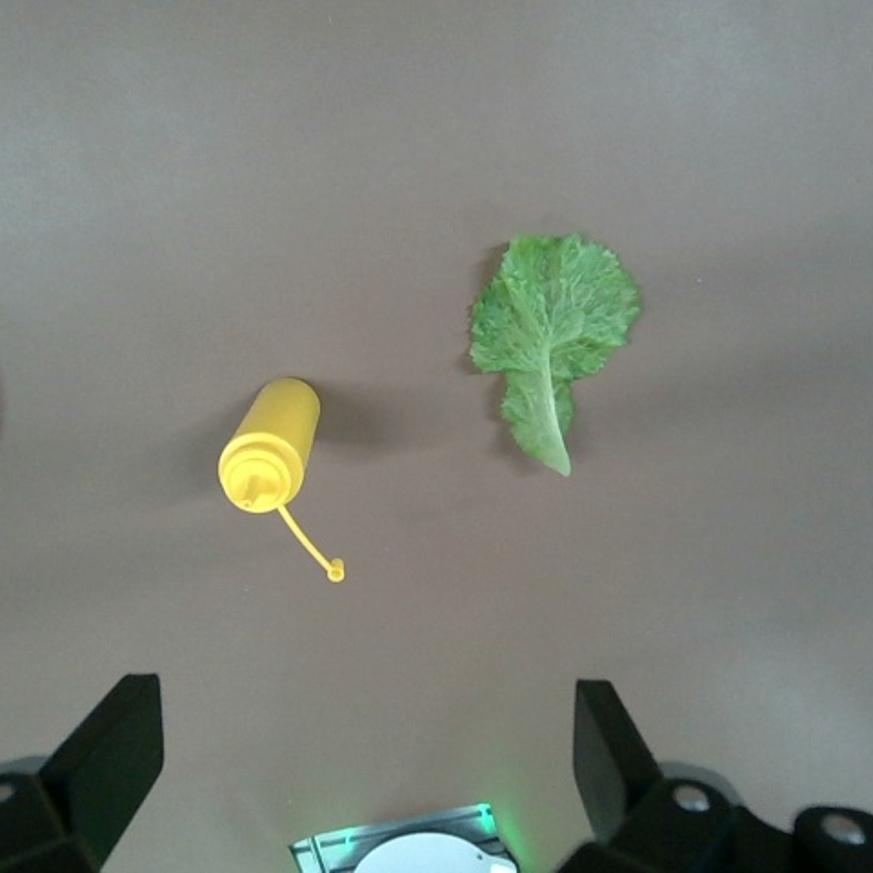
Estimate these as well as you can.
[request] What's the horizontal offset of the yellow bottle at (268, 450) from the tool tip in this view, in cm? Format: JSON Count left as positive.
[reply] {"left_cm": 7.1}
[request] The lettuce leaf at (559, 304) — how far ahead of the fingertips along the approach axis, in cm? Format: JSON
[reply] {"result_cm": 34.6}
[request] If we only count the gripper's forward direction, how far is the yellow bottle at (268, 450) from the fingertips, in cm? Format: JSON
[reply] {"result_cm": 22.9}
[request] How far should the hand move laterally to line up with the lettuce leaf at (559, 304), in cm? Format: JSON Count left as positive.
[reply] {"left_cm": -11.1}
